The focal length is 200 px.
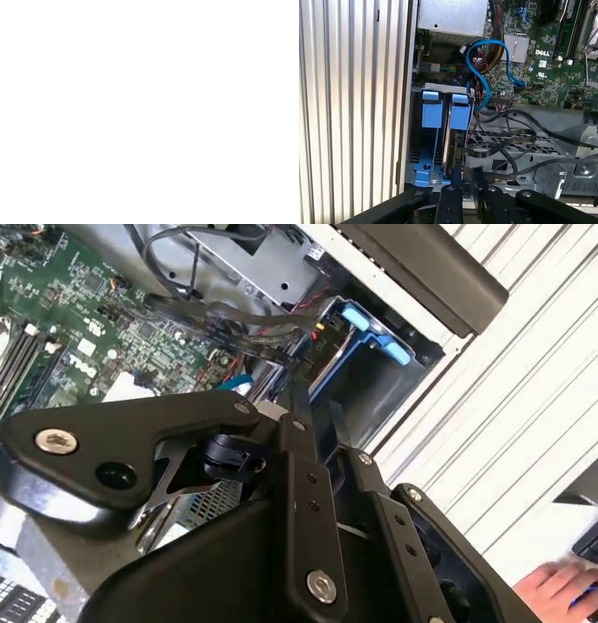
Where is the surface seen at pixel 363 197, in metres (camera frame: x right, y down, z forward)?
(-0.166, 0.169, 0.387)

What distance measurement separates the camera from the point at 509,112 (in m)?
0.367

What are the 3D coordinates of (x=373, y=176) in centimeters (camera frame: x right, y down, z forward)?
(-14.6, 12.4, 38.1)

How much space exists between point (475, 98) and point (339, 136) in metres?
0.255

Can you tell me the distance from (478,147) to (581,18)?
27.6cm

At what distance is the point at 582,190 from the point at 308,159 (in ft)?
1.600

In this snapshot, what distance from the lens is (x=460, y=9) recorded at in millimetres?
181

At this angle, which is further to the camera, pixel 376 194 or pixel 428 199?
pixel 376 194

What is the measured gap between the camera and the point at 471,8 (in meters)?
0.182

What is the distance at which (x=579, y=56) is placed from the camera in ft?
1.158

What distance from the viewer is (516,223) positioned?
0.077 m

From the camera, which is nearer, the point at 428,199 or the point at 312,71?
the point at 428,199

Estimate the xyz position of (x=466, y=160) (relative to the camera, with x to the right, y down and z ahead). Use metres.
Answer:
(0.027, 0.070, 0.288)

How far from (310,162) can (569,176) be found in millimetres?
456

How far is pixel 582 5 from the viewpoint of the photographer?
1.046ft

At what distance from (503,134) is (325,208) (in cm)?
37.7

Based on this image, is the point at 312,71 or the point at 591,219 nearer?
the point at 591,219

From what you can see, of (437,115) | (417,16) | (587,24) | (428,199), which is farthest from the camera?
(587,24)

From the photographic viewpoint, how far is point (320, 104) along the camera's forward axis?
0.343 m

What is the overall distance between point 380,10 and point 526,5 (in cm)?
23.7

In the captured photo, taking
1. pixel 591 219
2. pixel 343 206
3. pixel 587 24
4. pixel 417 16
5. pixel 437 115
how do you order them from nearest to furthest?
pixel 591 219 → pixel 417 16 → pixel 437 115 → pixel 587 24 → pixel 343 206

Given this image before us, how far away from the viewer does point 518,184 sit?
0.986ft

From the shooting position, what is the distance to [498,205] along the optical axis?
0.298 feet
